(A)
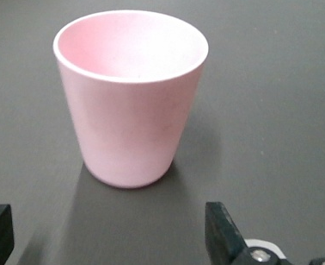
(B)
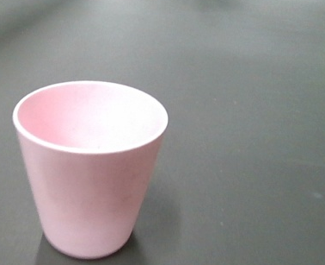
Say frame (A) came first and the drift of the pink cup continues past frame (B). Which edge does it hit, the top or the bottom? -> the bottom
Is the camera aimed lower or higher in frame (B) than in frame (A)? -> higher
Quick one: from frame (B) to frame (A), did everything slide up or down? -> up
